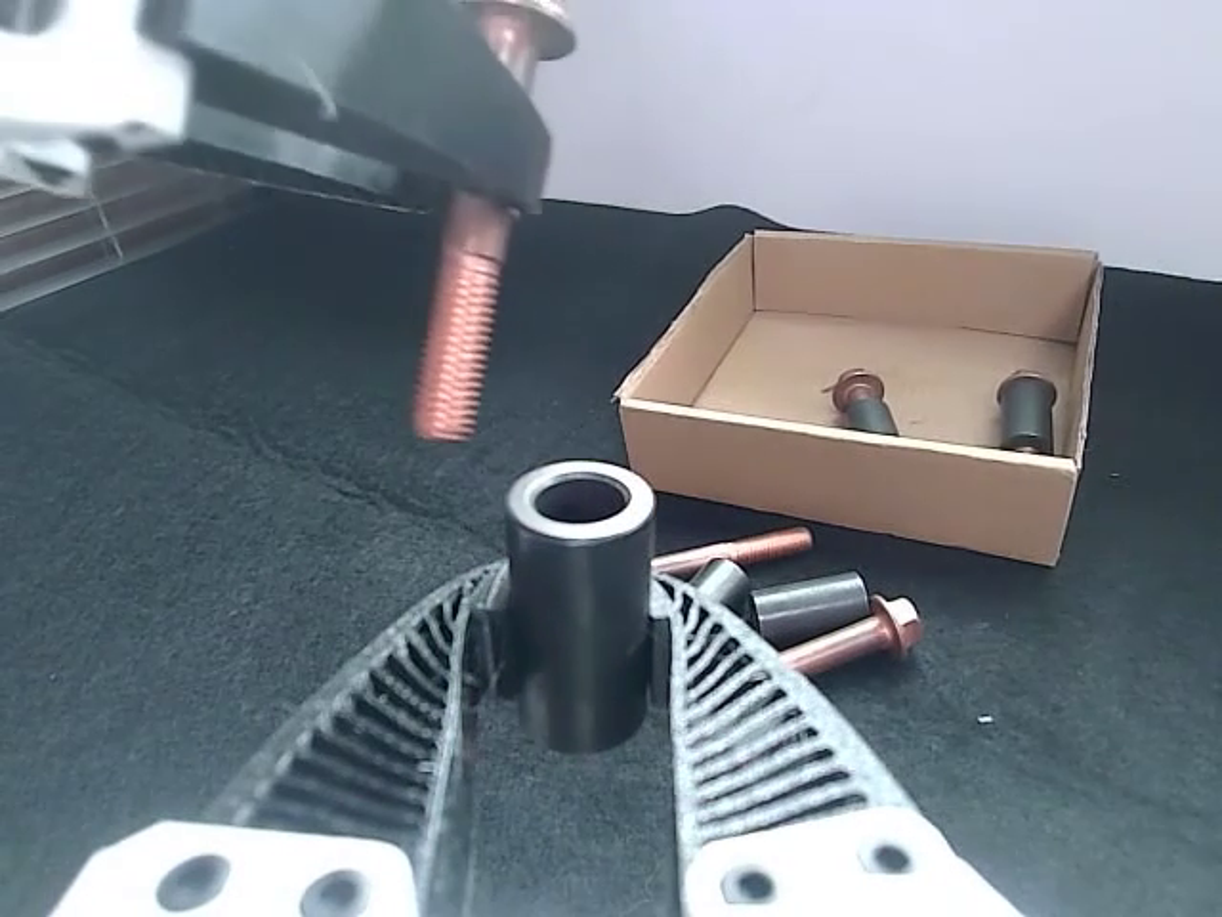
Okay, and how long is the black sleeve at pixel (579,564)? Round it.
4 centimeters
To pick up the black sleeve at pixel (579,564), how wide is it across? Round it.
2 centimeters
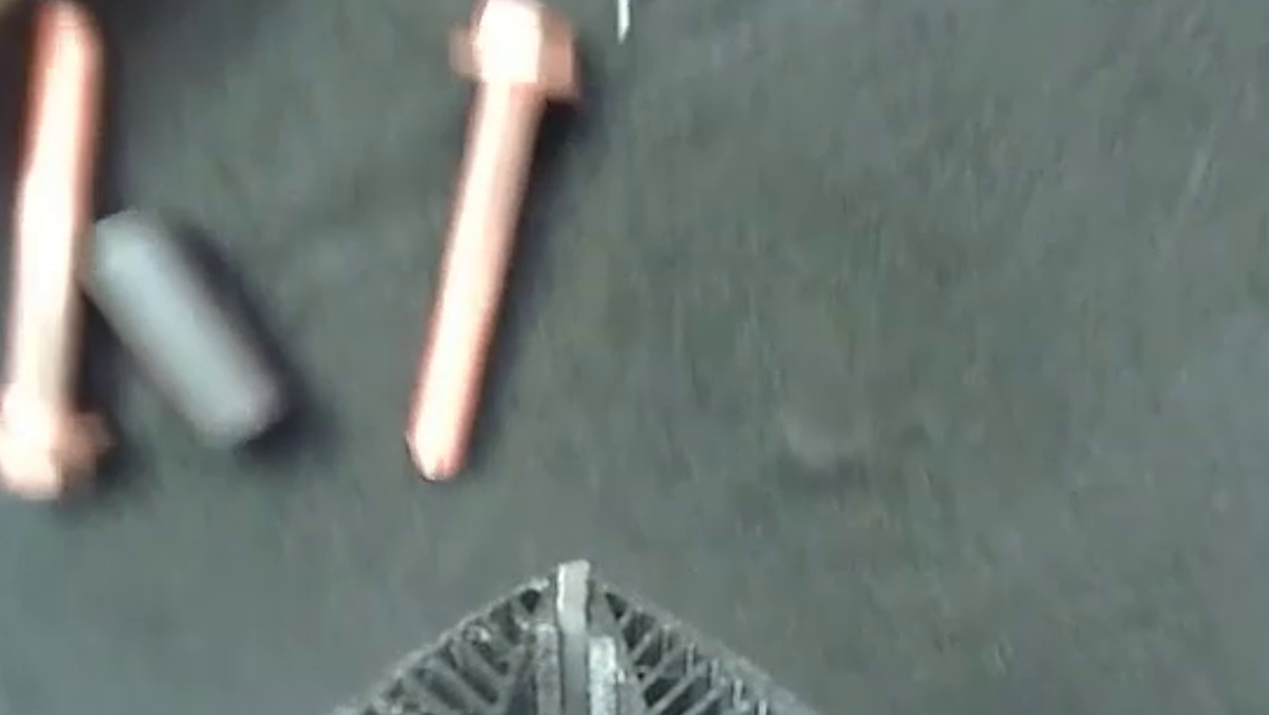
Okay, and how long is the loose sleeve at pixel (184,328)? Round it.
4 centimeters
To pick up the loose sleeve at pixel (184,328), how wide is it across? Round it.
2 centimeters
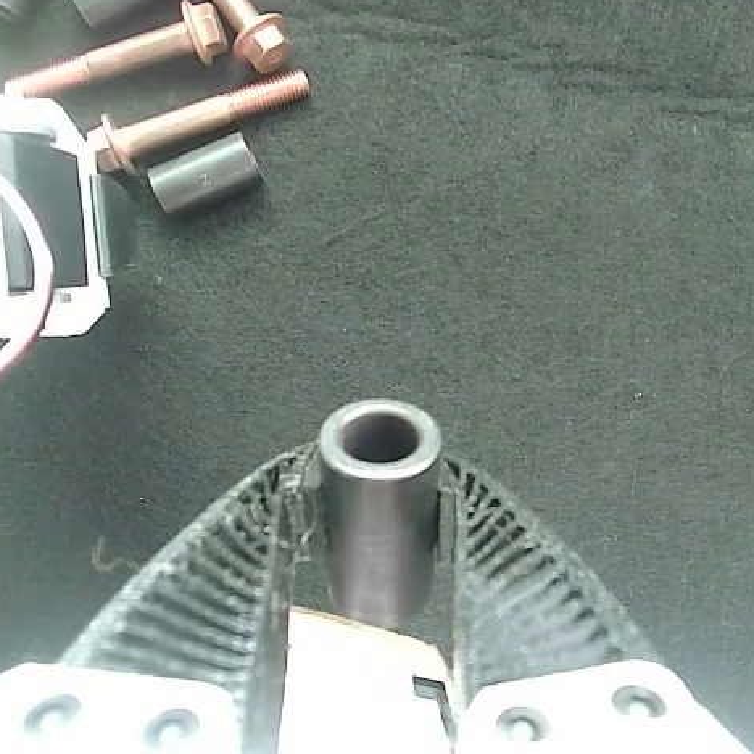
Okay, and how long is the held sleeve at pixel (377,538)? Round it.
4 centimeters
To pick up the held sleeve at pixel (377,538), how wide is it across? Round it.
2 centimeters
